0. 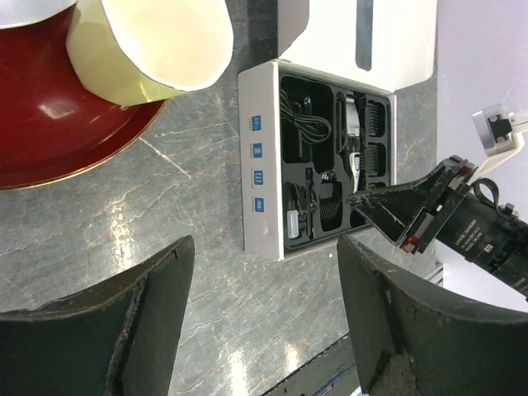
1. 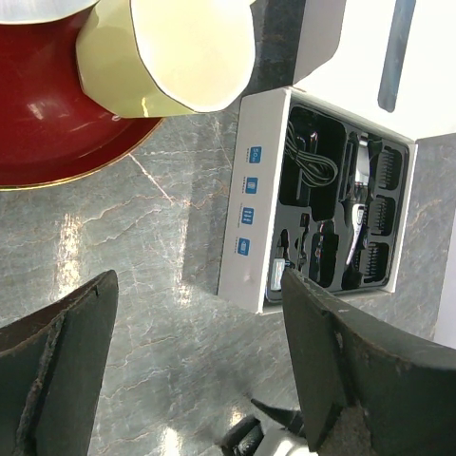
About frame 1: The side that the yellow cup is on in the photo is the left.
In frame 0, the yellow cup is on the left.
